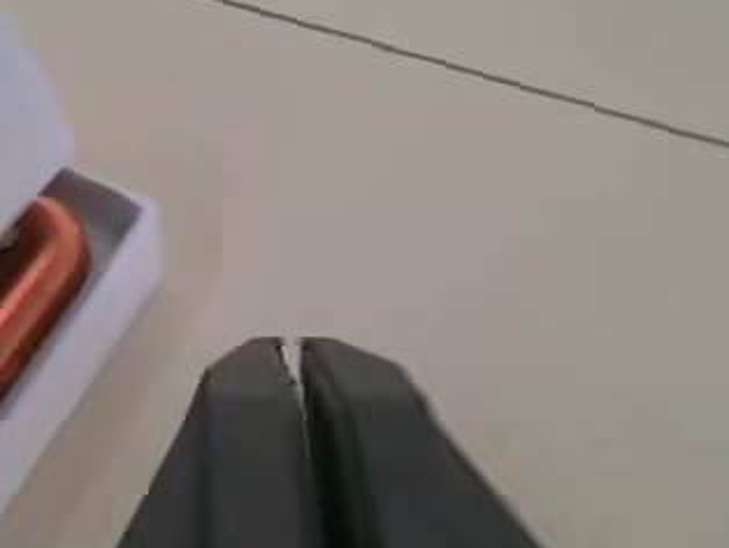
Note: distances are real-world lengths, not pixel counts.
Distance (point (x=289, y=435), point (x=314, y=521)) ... 10 mm
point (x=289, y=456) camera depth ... 72 mm
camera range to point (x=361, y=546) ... 65 mm
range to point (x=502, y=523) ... 70 mm
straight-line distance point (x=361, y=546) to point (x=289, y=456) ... 10 mm
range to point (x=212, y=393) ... 78 mm
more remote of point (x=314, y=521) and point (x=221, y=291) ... point (x=221, y=291)
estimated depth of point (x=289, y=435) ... 74 mm
